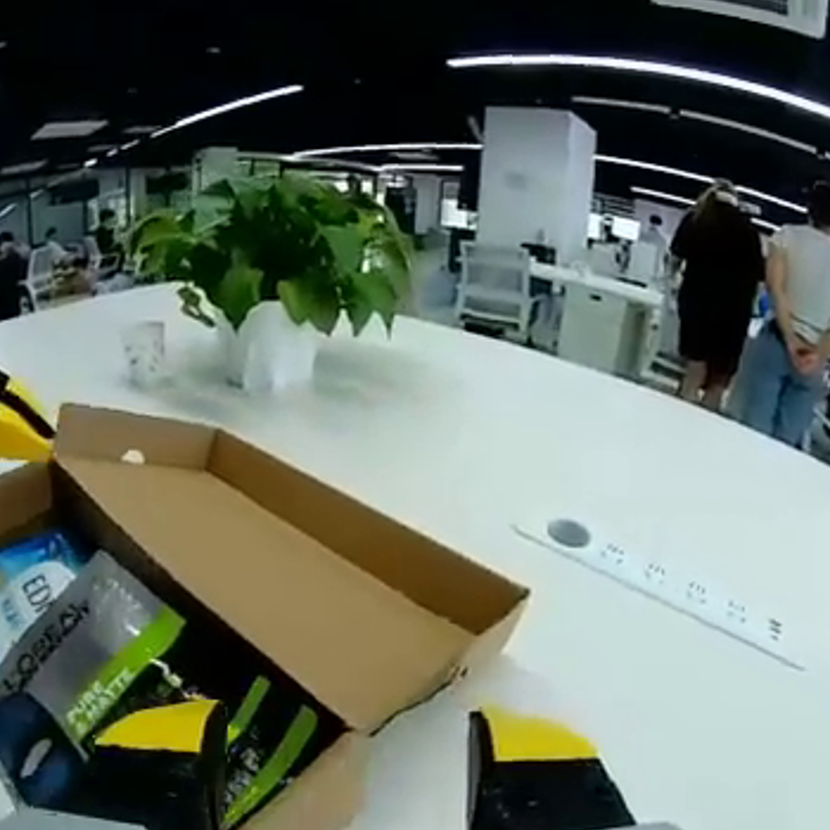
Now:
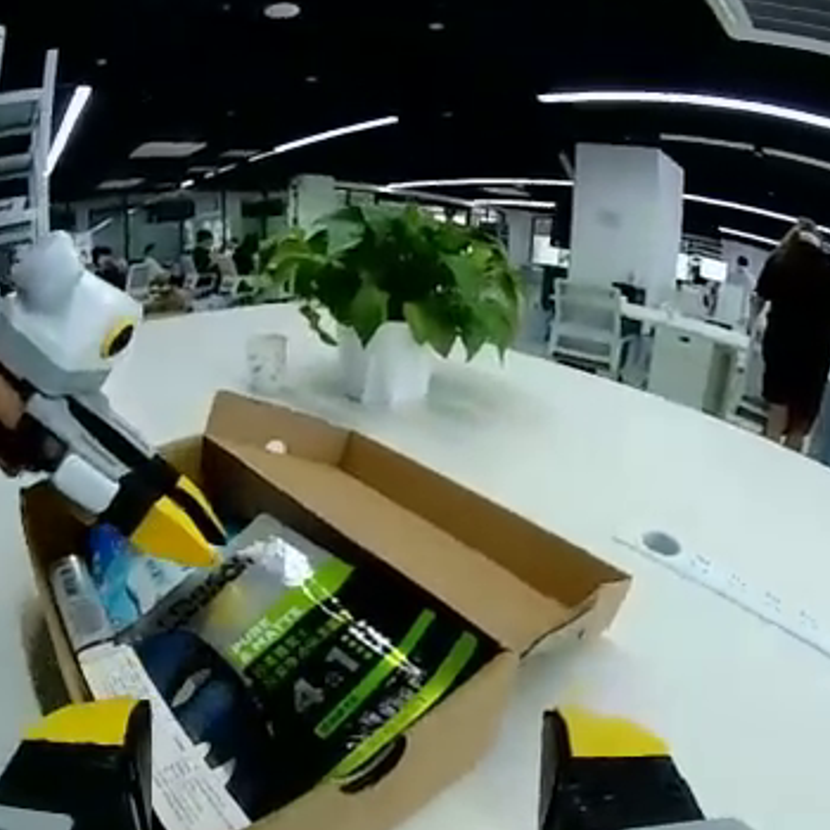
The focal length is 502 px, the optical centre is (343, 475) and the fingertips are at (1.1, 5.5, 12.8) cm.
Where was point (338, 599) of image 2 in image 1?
[167, 661]
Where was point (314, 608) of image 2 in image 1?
[144, 670]
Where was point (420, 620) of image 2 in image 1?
[254, 689]
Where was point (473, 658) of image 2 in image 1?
[313, 739]
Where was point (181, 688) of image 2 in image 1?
[25, 761]
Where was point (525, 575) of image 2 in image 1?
[407, 590]
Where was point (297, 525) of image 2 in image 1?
[133, 567]
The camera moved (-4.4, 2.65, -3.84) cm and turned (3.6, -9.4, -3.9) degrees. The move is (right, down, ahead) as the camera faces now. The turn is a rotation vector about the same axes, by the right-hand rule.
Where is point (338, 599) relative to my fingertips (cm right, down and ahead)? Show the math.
In image 1: (167, 661)
Lens distortion: too large to triangulate
Depth by eye ≈ 23.5 cm
Right of the camera = (x − centre x) × depth ÷ focal length = (338 − 343) × 23.5 ÷ 502 = -0.2 cm
Down from the camera = (y − centre y) × depth ÷ focal length = (599 − 475) × 23.5 ÷ 502 = 5.8 cm
Offset = (right, down, depth) − fingertips = (-0.2, 5.8, 23.5) − (1.1, 5.5, 12.8) = (-1.3, 0.3, 10.7) cm
Between the fingers? no
